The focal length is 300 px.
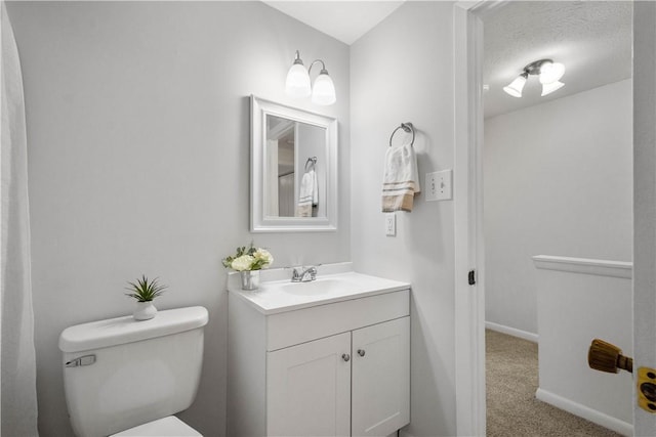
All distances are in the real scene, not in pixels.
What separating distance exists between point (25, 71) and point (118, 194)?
52 centimetres

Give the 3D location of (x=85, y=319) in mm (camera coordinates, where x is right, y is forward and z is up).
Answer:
(-960, 1182, -402)

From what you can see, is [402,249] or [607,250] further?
[607,250]

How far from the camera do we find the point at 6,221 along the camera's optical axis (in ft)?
3.08

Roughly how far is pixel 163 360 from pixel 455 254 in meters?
1.29

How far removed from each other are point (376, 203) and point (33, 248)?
157 centimetres

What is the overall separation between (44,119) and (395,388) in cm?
190

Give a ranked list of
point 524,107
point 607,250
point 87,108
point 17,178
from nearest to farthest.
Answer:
point 17,178 → point 87,108 → point 607,250 → point 524,107

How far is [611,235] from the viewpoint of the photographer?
252 centimetres

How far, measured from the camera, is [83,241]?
1.19 meters

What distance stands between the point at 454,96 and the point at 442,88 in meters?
0.10

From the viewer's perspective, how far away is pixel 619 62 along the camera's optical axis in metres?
2.19

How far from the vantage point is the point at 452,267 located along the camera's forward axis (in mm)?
1376

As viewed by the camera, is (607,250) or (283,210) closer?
(283,210)

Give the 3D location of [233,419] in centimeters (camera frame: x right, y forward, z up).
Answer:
(-46, 143, -97)

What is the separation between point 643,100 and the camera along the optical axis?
44cm

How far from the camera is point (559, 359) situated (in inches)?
73.9

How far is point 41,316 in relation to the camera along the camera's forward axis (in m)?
1.11

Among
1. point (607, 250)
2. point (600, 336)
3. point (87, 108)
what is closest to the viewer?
point (87, 108)

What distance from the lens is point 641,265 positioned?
1.43ft

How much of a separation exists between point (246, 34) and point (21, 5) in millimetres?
889

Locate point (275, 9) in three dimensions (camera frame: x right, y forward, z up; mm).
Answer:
(-304, 1721, 1206)

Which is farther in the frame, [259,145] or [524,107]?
[524,107]
